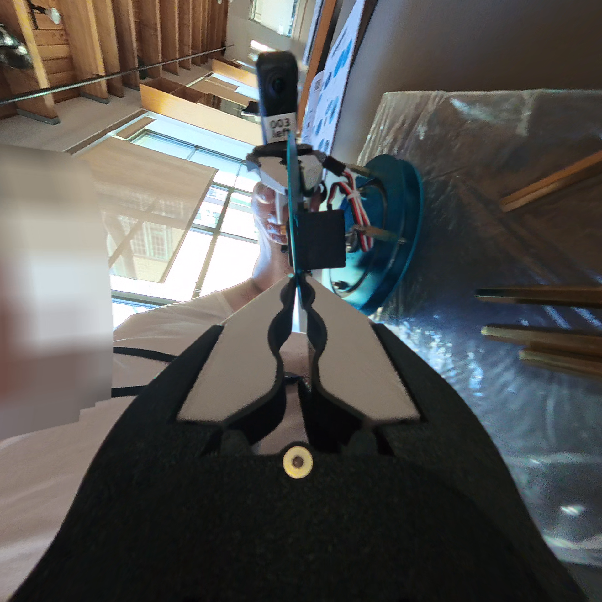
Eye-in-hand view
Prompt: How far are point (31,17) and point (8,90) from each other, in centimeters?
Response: 86 centimeters

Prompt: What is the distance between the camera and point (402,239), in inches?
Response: 6 inches

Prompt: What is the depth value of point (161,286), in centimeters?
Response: 220 centimeters

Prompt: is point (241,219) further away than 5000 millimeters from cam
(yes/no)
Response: no

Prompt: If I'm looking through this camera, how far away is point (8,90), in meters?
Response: 2.59 meters

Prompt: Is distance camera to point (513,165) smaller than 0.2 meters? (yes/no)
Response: yes

